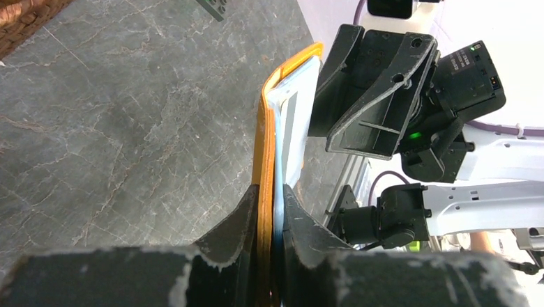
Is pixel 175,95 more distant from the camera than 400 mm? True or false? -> False
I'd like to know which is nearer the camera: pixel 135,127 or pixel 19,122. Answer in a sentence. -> The nearer one is pixel 19,122.
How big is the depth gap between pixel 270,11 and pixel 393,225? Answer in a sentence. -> Depth difference is 68 mm.
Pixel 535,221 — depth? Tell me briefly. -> 386 mm or so.
